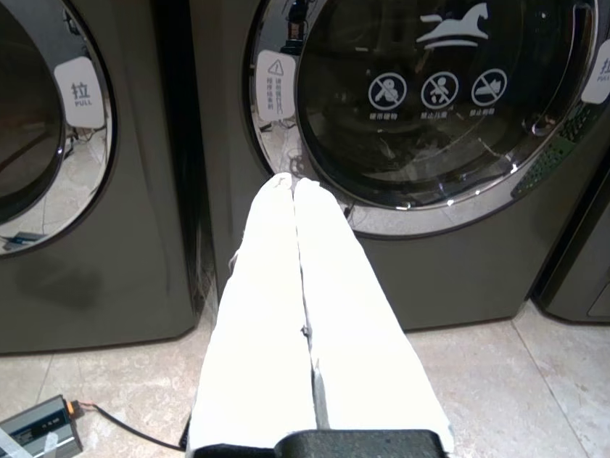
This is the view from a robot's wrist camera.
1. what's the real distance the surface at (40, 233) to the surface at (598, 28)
86.2 centimeters
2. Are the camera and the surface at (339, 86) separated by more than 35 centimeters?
Yes
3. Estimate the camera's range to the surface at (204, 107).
66.6 centimeters
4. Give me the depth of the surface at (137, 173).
70.5 centimeters
